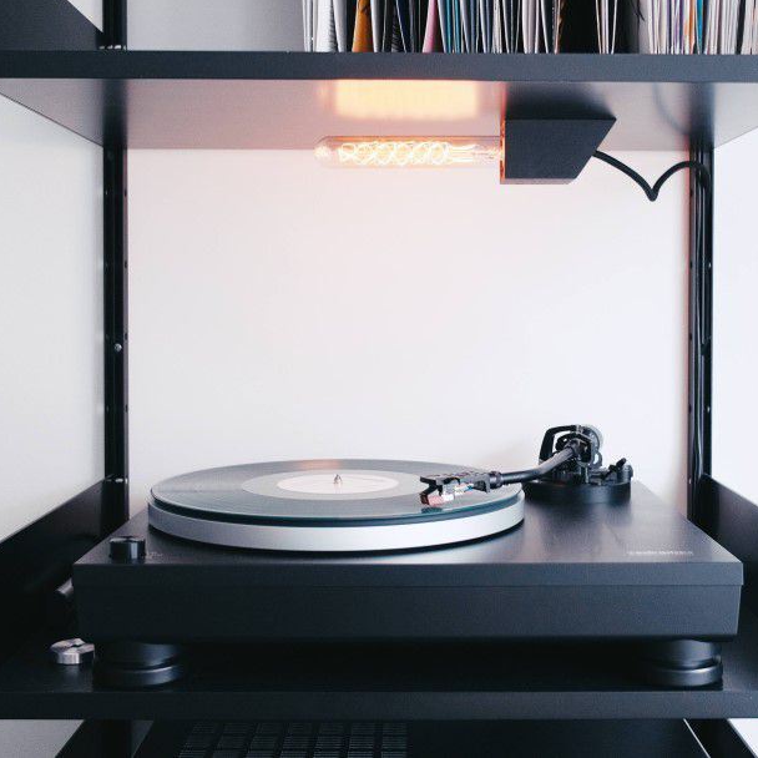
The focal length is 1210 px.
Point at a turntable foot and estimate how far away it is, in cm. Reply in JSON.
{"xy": [139, 665], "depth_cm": 87.9}
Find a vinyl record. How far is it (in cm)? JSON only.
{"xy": [327, 505], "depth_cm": 91.6}
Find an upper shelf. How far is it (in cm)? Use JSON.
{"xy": [377, 82], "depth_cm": 91.2}
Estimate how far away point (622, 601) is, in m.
0.859
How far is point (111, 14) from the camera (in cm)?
124.7
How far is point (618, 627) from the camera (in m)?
0.859
